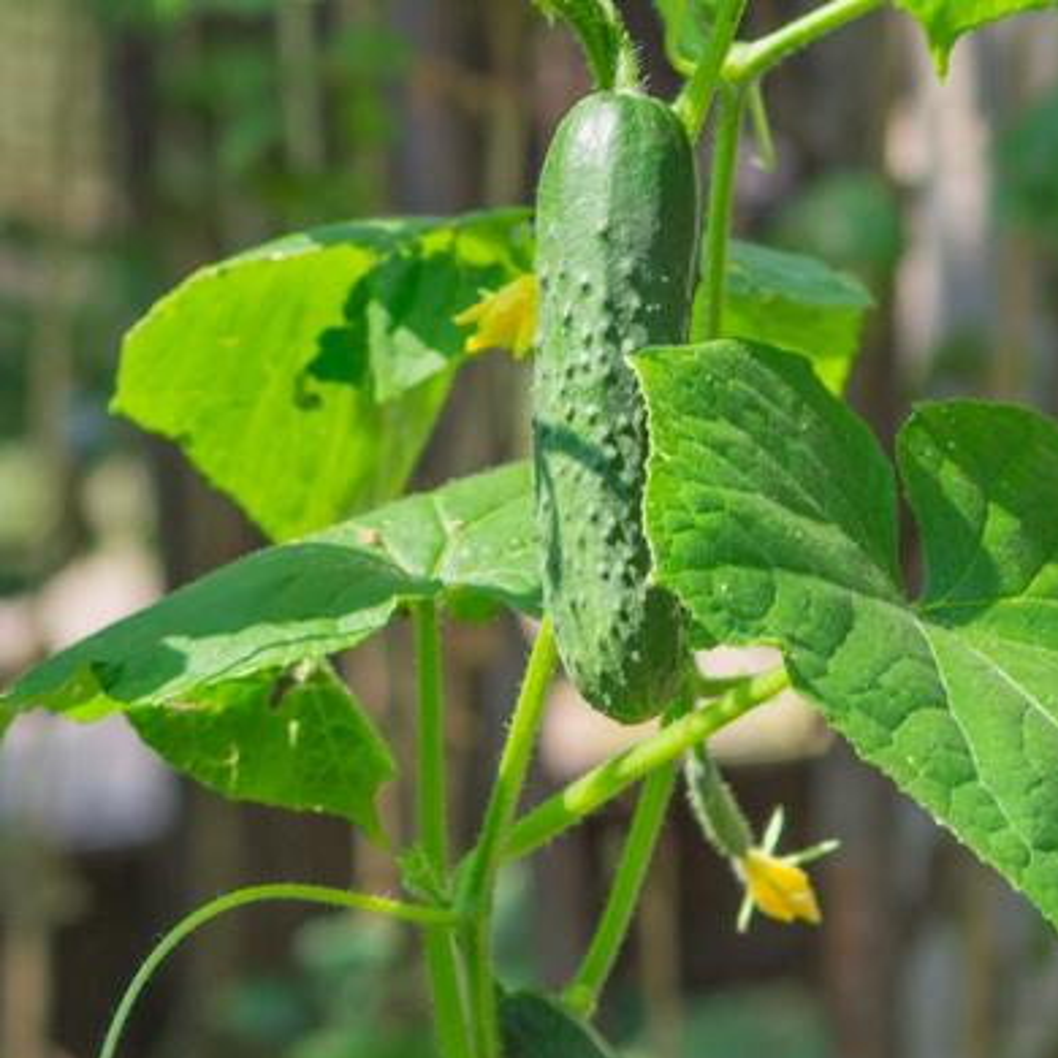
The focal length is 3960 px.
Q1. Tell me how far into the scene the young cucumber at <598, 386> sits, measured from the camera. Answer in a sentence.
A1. It's 65.3 centimeters away.

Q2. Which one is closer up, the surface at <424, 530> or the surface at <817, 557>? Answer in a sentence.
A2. That's the surface at <817, 557>.

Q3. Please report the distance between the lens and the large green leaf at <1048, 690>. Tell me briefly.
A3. 63.4 centimeters, roughly.

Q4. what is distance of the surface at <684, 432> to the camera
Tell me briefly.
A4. Looks like 62.3 centimeters.

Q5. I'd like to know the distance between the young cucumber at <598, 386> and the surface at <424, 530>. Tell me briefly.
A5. Somewhere around 10.8 centimeters.

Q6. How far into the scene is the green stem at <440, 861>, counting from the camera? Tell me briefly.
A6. About 70.2 centimeters.

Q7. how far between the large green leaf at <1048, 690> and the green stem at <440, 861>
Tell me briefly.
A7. Straight line: 12.9 centimeters.

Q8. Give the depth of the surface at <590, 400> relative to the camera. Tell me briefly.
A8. Depth: 65.3 centimeters.

